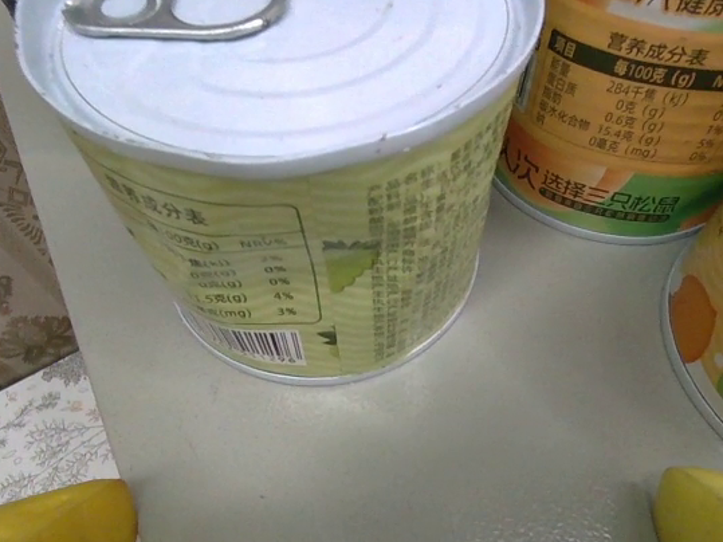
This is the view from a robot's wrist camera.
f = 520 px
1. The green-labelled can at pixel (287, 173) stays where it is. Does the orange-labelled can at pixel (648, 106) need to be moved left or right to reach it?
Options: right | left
left
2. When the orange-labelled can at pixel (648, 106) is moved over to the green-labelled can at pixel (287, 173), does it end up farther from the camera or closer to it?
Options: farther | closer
closer
